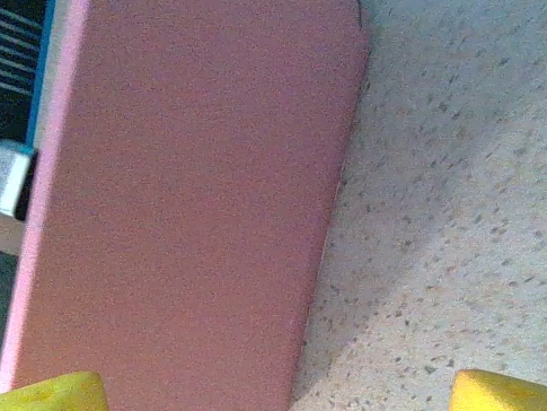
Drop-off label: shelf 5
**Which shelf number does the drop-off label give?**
Shelf 5.

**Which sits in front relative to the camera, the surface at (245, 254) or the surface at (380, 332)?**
surface at (245, 254)

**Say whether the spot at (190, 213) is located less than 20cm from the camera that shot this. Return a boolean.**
true

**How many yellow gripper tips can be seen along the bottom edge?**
Two yellow tips.

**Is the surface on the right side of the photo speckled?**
Yes, it is pale with small dark specks.

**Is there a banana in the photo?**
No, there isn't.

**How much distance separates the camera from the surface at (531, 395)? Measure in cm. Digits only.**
7.4

